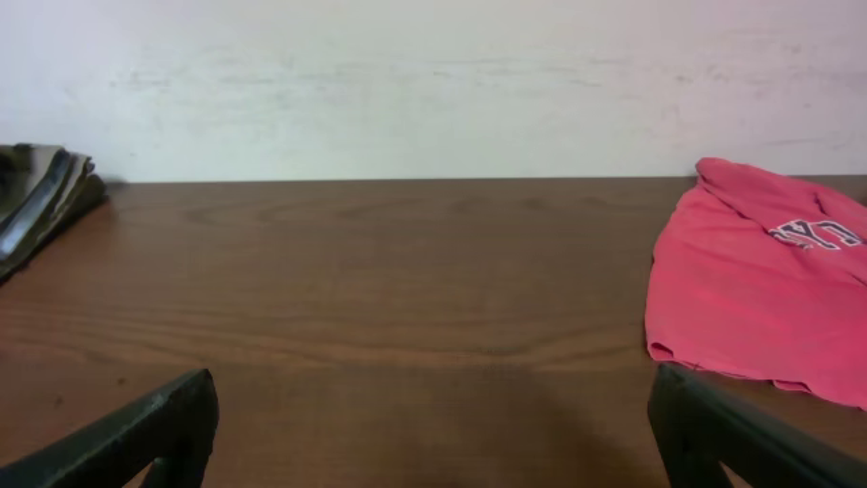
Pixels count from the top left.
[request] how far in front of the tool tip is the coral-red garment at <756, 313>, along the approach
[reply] 214 mm
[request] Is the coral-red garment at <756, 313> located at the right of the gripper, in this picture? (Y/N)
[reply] Y
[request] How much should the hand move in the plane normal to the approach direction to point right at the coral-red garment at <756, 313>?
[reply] right by 252 mm / down by 120 mm
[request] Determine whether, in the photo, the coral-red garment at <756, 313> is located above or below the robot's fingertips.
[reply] above
